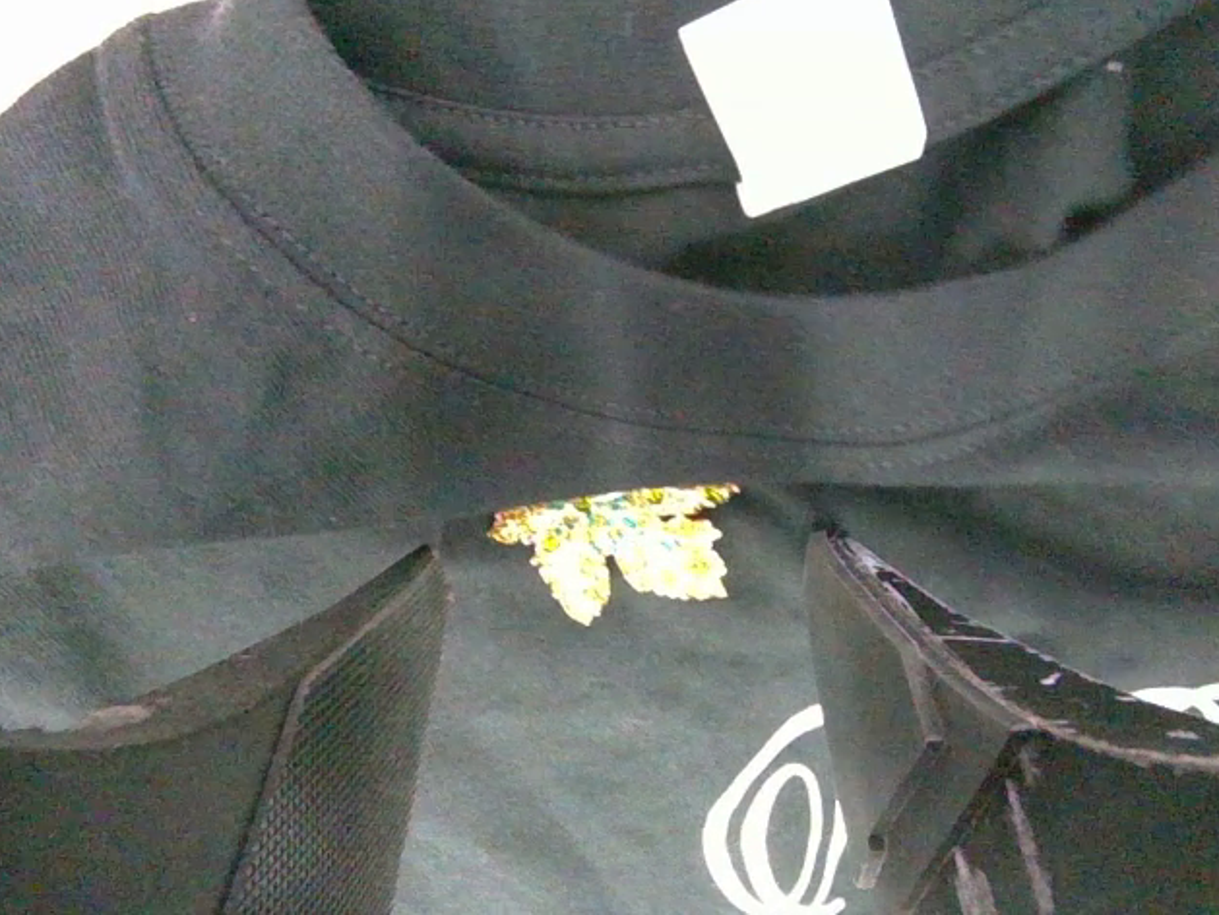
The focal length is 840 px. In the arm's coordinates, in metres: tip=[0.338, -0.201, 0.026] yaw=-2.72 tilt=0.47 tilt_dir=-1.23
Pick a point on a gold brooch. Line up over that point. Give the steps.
Gold brooch: pixel (636, 528)
Where the gripper would land: (634, 538)
Error right in the image ≈ 0.000 m
Error up in the image ≈ 0.002 m
Image right, in the arm's axes = (cos(yaw), sin(yaw)) = (cos(-2.72), sin(-2.72)) = (-0.912, -0.409)
Image up, in the arm's axes = (-sin(yaw), cos(yaw)) = (0.409, -0.912)
Move = error right × image right + error up × image up = 0.000 × (-0.912, -0.409) + 0.002 × (0.409, -0.912) = (0.001, -0.002) m
New position = tip + move = (0.338, -0.201) + (0.001, -0.002) = (0.339, -0.203) m
Distance to move = √(0.001² + (-0.002)²) = 0.002 m
Lined up before the move (within 0.02 m)? 0.002 < 0.02, so yes
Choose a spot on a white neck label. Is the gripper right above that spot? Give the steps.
White neck label: pixel (795, 57)
Where the gripper would land: (634, 538)
Error right in the image ≈ 0.023 m
Error up in the image ≈ 0.082 m
Image right, in the arm's axes = (cos(yaw), sin(yaw)) = (cos(-2.72), sin(-2.72)) = (-0.912, -0.409)
Image up, in the arm's axes = (-sin(yaw), cos(yaw)) = (0.409, -0.912)
Move = error right × image right + error up × image up = 0.023 × (-0.912, -0.409) + 0.082 × (0.409, -0.912) = (0.013, -0.084) m
New position = tip + move = (0.338, -0.201) + (0.013, -0.084) = (0.351, -0.285) m
Distance to move = √(0.013² + (-0.084)²) = 0.085 m
Lined up (within 0.02 m)? 0.085 ≥ 0.02, so no
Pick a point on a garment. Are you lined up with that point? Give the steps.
Garment: pixel (281, 313)
Where the gripper would land: (634, 538)
Error right in the image ≈ -0.058 m
Error up in the image ≈ 0.044 m
Image right, in the arm's axes = (cos(yaw), sin(yaw)) = (cos(-2.72), sin(-2.72)) = (-0.912, -0.409)
Image up, in the arm's axes = (-sin(yaw), cos(yaw)) = (0.409, -0.912)
Move = error right × image right + error up × image up = -0.058 × (-0.912, -0.409) + 0.044 × (0.409, -0.912) = (0.071, -0.016) m
New position = tip + move = (0.338, -0.201) + (0.071, -0.016) = (0.409, -0.217) m
Distance to move = √(0.071² + (-0.016)²) = 0.073 m
Lined up (within 0.02 m)? 0.073 ≥ 0.02, so no
